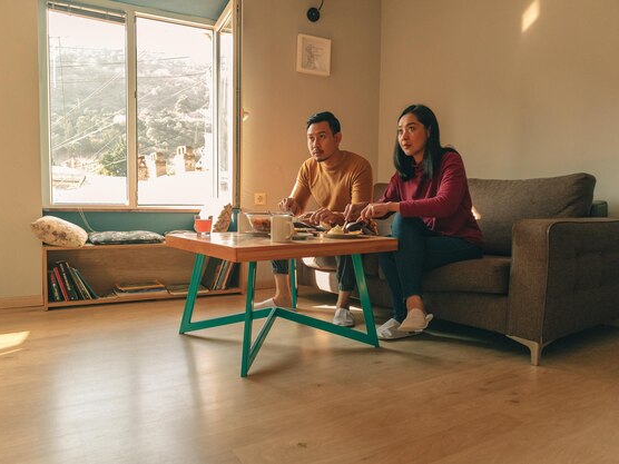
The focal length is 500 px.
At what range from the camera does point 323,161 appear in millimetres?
2623

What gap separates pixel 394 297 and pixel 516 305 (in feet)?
1.68

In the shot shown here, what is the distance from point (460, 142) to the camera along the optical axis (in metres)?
3.21

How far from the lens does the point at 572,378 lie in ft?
5.58

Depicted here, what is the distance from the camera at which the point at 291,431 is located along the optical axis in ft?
4.16

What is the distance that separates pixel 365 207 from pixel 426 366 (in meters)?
0.68

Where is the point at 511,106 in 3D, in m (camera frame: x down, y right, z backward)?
(-0.74, 1.18, -2.90)

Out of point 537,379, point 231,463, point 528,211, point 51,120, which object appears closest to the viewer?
point 231,463

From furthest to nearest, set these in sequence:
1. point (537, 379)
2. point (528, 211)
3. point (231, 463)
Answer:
point (528, 211), point (537, 379), point (231, 463)

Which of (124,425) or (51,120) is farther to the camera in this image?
(51,120)

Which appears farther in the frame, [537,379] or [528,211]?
[528,211]

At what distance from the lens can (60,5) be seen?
3049 mm

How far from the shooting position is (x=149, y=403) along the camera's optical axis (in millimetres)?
1430

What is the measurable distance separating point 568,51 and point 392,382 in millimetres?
2047

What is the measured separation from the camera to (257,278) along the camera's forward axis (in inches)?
132

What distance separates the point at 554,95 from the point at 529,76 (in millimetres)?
207

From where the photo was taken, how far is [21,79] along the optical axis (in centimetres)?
262

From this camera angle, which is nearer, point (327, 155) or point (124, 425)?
point (124, 425)

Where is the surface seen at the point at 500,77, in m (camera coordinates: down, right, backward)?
(-0.92, 1.14, -2.96)

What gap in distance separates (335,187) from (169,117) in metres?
1.47

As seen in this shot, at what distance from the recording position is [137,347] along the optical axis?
1.98m

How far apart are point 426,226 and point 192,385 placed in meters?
1.22

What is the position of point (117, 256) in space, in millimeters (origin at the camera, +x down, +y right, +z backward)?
(152, -1192, -3075)
